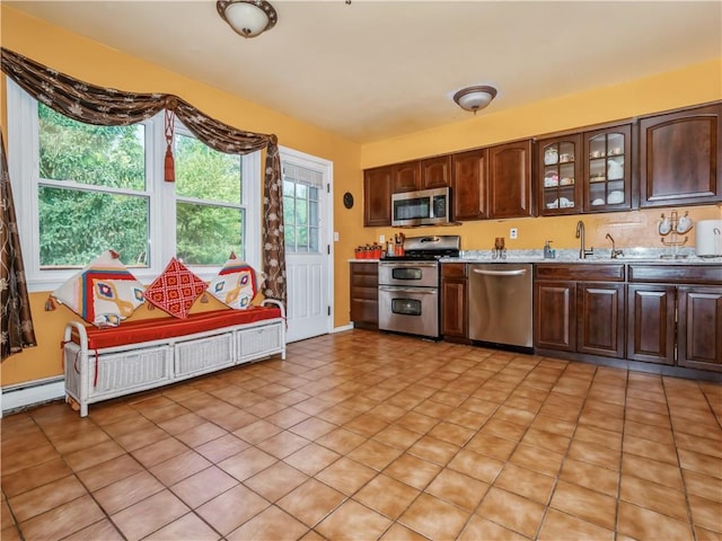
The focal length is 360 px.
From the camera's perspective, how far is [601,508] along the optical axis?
139cm

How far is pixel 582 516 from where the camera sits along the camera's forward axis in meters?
1.35

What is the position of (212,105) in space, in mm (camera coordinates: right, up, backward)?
(-1387, 1545, -3396)

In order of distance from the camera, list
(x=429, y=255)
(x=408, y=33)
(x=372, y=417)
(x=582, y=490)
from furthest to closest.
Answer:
(x=429, y=255), (x=408, y=33), (x=372, y=417), (x=582, y=490)

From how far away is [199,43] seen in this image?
269cm

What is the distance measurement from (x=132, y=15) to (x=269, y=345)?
2.66 metres

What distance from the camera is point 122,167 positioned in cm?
284

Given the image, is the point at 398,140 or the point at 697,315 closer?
the point at 697,315

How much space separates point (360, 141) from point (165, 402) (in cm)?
400

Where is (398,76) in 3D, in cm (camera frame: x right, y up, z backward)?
(34, 173, -322)

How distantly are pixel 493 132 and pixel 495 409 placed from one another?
3100mm

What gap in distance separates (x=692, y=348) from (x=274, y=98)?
13.9 feet

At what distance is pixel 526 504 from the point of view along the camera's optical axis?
4.67 feet

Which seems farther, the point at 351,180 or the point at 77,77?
the point at 351,180

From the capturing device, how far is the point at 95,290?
2455mm

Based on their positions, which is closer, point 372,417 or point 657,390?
point 372,417

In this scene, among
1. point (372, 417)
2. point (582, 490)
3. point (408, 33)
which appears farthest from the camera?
point (408, 33)

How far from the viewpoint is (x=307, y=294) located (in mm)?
4375

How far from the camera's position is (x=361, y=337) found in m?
4.42

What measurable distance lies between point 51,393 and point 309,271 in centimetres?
258

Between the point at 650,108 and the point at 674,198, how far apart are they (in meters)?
0.86

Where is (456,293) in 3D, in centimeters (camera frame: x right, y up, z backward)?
(105, -25, -399)

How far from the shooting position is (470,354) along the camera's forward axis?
361 cm
